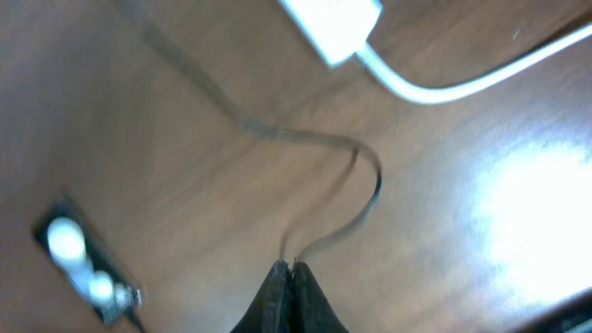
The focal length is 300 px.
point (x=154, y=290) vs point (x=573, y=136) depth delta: 3.6 inches
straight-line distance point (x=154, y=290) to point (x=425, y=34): 16.9 inches
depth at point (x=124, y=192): 14.6 inches
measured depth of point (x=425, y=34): 11.7 inches
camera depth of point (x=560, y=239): 11.6 inches
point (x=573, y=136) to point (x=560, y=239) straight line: 4.0 inches
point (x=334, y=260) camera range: 13.2 inches
